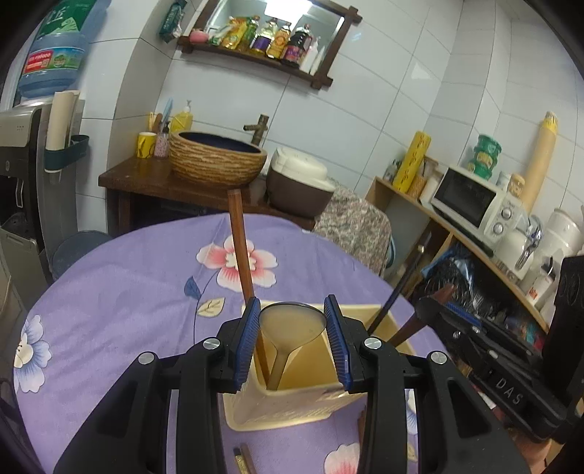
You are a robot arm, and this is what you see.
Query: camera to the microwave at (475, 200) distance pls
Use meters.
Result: 0.722 metres
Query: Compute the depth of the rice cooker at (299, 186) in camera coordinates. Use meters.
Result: 0.677 metres
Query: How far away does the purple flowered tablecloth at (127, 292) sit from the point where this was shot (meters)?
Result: 0.261 metres
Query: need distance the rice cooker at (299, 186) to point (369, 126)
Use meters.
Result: 0.749 metres
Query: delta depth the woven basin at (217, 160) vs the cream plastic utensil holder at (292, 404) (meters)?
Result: 0.505 metres
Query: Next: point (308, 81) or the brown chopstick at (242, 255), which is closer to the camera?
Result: The brown chopstick at (242, 255)
